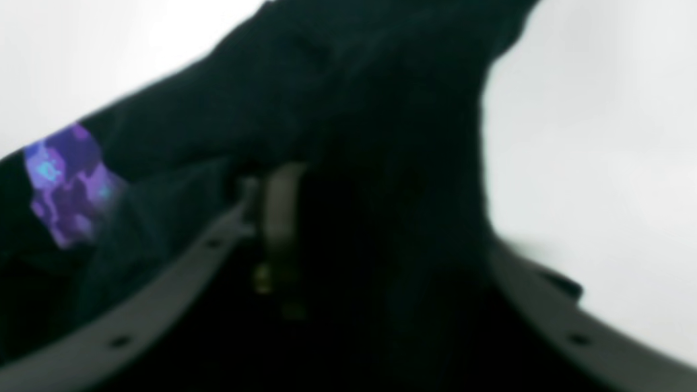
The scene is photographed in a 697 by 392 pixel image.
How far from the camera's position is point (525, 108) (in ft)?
0.36

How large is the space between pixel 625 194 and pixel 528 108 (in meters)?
0.04

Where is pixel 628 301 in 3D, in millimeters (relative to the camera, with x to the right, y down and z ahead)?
(79, 30, 103)

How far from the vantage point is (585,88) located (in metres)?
0.10

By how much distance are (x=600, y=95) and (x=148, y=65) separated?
181mm

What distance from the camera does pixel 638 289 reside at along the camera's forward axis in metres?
0.10

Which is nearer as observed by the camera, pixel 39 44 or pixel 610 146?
pixel 610 146

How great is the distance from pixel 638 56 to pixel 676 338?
7.7 centimetres

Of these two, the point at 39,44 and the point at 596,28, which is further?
the point at 39,44

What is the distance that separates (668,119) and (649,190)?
1.9 cm

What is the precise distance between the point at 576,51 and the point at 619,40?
0.033ft

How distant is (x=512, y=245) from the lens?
0.12m

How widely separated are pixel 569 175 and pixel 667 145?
0.02 metres

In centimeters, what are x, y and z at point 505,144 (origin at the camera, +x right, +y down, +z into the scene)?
(4.7, -1.5, 11.1)

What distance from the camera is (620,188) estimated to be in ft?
0.33

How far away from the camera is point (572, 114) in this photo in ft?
0.35

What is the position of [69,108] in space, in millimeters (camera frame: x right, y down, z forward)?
(-155, -49, 206)

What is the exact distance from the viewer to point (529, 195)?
0.11 meters

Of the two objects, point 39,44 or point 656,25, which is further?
point 39,44

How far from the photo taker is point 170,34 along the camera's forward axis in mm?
167

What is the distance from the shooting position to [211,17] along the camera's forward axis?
6.14 inches
